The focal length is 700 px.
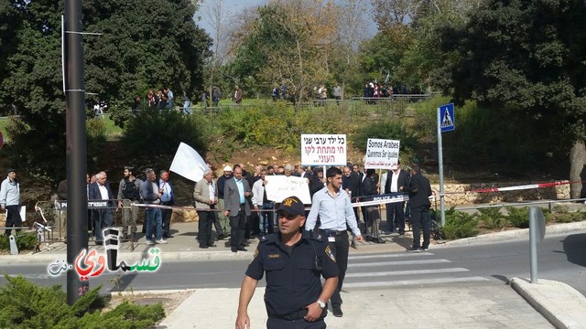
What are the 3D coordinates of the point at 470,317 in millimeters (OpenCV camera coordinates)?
(2354, 2037, 9297)

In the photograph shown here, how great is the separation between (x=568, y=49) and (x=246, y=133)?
13.0 metres

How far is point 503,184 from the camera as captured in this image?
26.5 metres

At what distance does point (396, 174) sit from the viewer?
62.2 ft

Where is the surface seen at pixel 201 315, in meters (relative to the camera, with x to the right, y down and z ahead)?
(-1.25, 2.08, 9.62)

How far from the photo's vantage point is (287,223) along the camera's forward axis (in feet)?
18.6

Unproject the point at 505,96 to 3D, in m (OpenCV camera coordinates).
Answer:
(7.06, -2.26, 23.20)

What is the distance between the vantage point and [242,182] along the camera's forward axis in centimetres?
1675

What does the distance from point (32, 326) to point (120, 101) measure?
15.4 metres

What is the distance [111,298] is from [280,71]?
26341 millimetres

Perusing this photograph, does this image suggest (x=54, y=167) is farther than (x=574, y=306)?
Yes

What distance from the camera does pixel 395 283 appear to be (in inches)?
466

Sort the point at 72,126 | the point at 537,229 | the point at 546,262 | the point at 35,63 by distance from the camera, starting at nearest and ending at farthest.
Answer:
the point at 72,126 → the point at 537,229 → the point at 546,262 → the point at 35,63

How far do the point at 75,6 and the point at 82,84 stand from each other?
0.92 meters

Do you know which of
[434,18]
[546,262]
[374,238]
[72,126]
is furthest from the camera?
[434,18]

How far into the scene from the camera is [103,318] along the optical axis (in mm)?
7938

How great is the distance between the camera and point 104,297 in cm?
1059

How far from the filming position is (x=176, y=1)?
982 inches

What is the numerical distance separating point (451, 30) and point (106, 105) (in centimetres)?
1290

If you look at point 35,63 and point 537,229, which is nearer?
point 537,229

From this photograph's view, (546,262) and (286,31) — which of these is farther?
(286,31)

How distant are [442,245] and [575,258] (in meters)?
3.34

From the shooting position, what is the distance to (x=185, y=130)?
2705 centimetres
